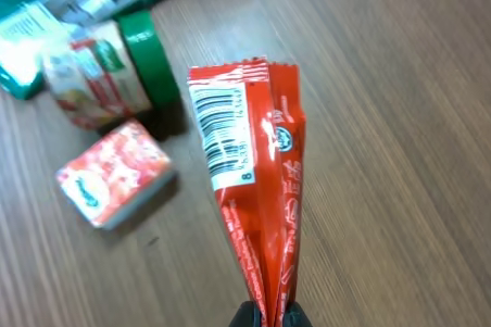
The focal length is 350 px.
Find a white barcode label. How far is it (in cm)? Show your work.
Position in the image: (218, 102)
Edges: (202, 138), (250, 132)
Apparent size = √((250 - 202)² + (138 - 132)²) = 48 px
True size ≈ 1.4 cm
Depth = focal length · true size / apparent size = 350 · 1.4 / 48 = 10.2 cm
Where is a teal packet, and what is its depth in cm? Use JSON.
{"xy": [1, 26], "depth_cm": 30.1}
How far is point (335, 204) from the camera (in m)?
0.291
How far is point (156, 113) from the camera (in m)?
0.304
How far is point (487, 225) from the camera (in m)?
0.292
